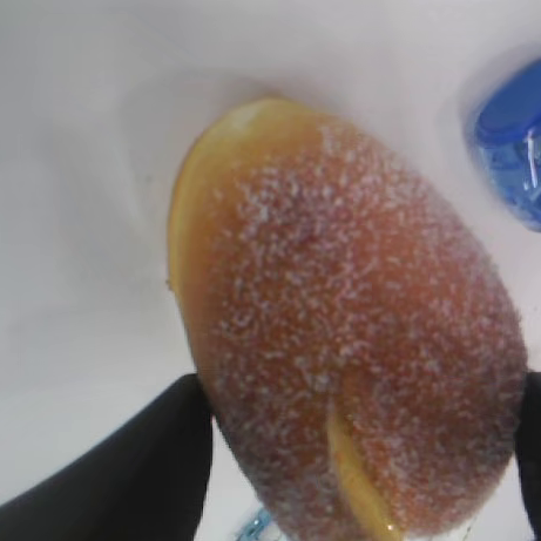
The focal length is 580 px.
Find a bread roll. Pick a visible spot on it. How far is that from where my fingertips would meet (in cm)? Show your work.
Where the fingertips would meet: at (365, 414), depth ≈ 12.0 cm
Bread roll: at (347, 352), depth ≈ 9.5 cm
Forward = object depth - fingertip depth = 9.5 - 12.0 = -2.5 cm
Right of the fingertips ≈ -0.3 cm
Down from the fingertips ≈ -1.7 cm
Distance = sqrt(forward^2 + right^2 + down^2) = sqrt((-2.5)^2 + (-0.3)^2 + (-1.7)^2) = 3.0 cm
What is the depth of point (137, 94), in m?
0.12
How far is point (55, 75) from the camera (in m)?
0.11
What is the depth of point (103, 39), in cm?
11.0
